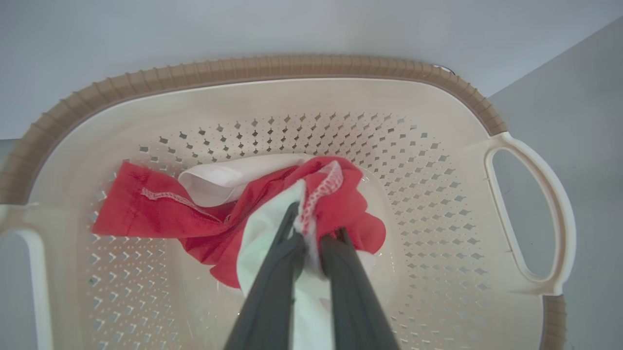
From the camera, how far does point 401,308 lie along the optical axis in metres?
0.235

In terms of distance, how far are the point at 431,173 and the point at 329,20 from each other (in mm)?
155

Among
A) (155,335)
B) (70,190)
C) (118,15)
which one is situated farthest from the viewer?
(155,335)

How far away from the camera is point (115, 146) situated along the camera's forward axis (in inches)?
5.75

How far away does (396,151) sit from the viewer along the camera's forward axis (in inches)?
8.96

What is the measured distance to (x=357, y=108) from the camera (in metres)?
0.190

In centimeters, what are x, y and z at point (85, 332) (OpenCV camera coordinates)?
(-14.2, 10.3, 13.9)

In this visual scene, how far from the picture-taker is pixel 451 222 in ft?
0.661

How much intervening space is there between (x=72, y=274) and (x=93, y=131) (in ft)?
0.303

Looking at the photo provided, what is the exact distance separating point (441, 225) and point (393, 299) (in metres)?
0.099

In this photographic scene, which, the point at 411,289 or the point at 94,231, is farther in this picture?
the point at 411,289

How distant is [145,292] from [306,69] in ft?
0.745

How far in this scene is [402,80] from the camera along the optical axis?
0.551 feet

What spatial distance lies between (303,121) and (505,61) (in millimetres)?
168

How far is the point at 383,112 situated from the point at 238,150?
12.7cm

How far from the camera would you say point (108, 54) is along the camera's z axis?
0.396ft

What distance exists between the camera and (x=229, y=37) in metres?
0.123

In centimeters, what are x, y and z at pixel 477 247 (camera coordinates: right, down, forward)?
(13.2, 6.2, 18.3)

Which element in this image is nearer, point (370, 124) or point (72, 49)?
point (72, 49)

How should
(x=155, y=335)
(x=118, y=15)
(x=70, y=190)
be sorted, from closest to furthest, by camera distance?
(x=118, y=15), (x=70, y=190), (x=155, y=335)

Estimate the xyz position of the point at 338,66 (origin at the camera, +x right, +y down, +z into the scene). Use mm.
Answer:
(18, -66, 151)

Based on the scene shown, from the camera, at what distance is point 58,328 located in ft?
0.402

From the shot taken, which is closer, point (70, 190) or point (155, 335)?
point (70, 190)
